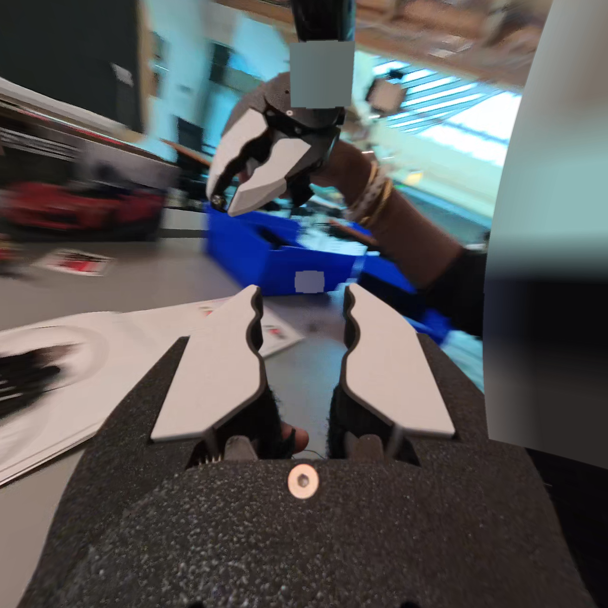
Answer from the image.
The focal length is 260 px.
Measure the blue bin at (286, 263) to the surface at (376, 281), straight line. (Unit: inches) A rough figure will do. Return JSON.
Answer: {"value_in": 10}
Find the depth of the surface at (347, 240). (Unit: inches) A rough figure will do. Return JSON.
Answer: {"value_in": 79}
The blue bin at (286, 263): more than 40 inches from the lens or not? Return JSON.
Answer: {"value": false}
